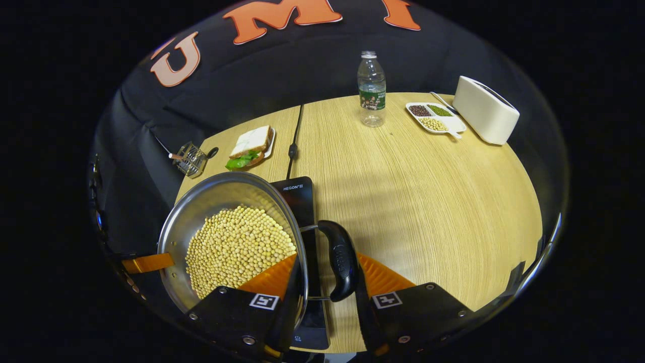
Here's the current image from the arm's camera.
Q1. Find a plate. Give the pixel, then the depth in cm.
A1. x=269, y=147, 31.5 centimetres

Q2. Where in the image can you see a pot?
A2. x=201, y=206

